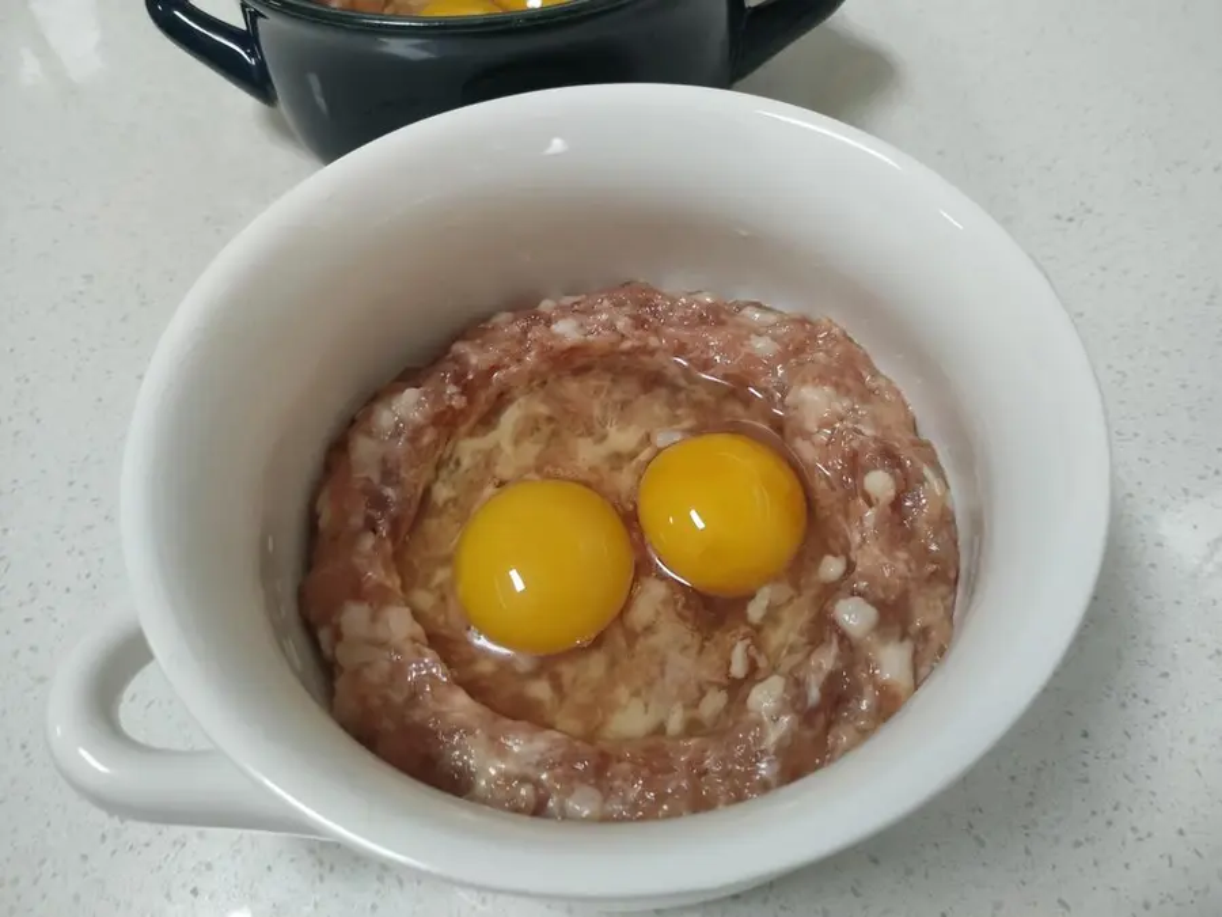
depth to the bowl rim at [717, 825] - 9 in
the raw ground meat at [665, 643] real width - 5 in
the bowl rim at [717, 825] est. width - 6 in
